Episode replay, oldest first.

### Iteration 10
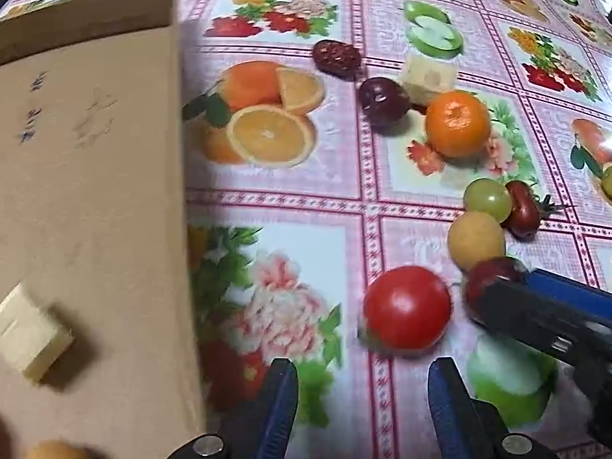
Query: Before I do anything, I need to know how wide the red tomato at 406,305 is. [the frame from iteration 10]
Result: Roughly 0.034 m.

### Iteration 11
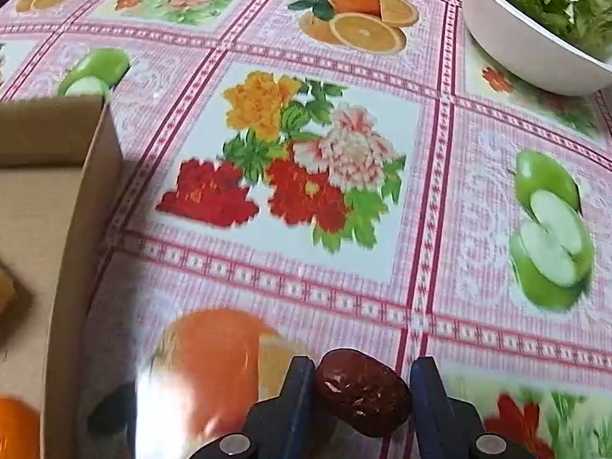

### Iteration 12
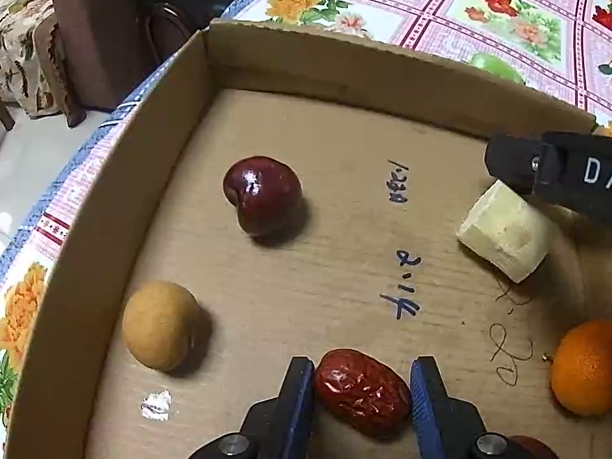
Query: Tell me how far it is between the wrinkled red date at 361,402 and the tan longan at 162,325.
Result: Roughly 0.064 m.
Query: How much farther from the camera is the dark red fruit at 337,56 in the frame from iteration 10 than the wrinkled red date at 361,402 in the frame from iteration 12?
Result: 0.104 m.
